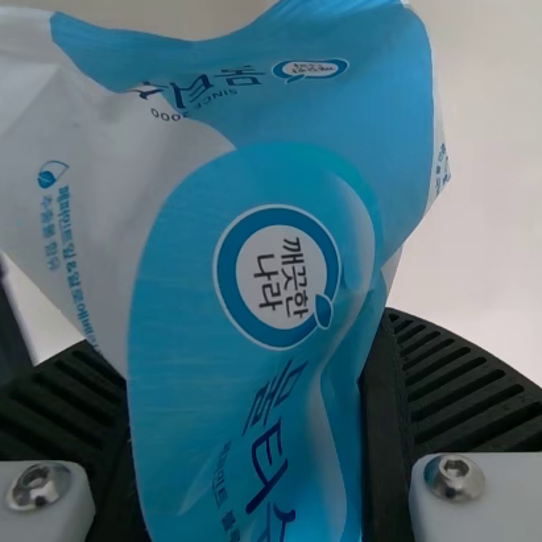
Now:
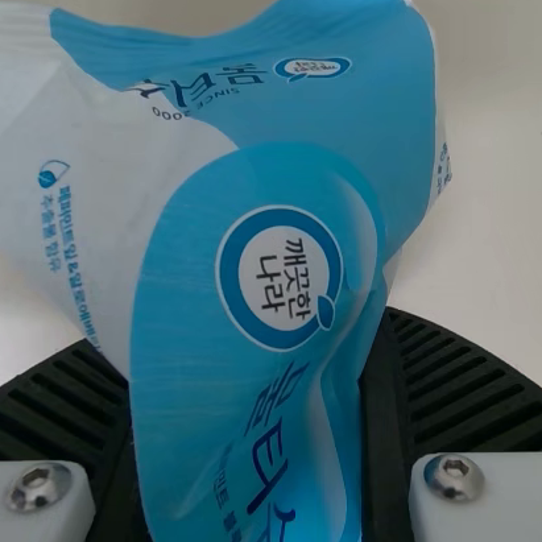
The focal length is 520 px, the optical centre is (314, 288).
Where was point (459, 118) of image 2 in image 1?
out of view
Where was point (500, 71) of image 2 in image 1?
out of view
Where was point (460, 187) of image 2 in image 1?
out of view
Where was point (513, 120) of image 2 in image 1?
out of view
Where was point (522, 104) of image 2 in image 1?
out of view
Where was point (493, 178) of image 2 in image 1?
out of view
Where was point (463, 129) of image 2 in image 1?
out of view
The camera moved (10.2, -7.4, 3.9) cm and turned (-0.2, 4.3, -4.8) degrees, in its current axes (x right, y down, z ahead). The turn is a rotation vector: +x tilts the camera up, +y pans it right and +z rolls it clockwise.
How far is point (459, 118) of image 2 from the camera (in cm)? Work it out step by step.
Same point in image 1: out of view, so can't triangulate
Depth by eye: about 14.1 cm
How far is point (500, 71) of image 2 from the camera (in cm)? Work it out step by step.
Same point in image 1: out of view, so can't triangulate
Depth by eye: about 14.0 cm
